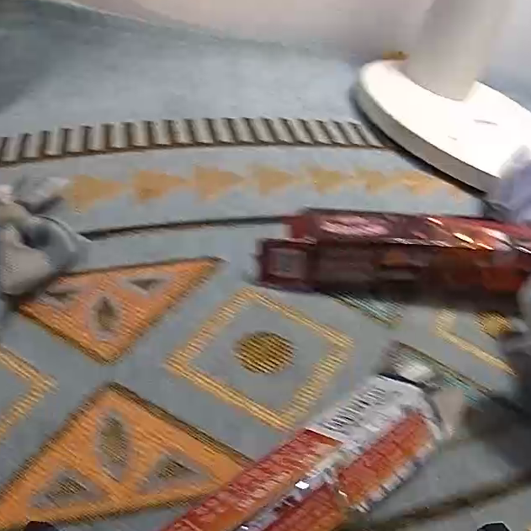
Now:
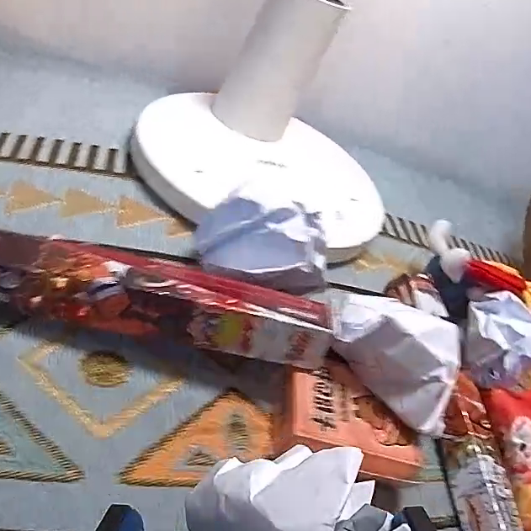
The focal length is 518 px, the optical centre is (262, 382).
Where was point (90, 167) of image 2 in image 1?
[349, 142]
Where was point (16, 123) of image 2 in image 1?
[248, 107]
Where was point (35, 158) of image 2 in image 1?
[297, 139]
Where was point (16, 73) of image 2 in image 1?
[203, 60]
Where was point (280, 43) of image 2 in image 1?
[473, 13]
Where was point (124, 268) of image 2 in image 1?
[500, 234]
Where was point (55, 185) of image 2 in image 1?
[338, 163]
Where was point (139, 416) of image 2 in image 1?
out of view
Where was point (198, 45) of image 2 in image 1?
[359, 16]
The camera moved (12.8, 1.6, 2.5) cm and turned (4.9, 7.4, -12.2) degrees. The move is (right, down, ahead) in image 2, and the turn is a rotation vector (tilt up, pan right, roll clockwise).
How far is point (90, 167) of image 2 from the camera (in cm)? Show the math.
In image 1: (349, 142)
Lens distortion: too large to triangulate
Estimated depth ≈ 24.6 cm
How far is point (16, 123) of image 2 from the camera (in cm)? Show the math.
In image 1: (248, 107)
Lens distortion: too large to triangulate
Estimated depth ≈ 24.4 cm
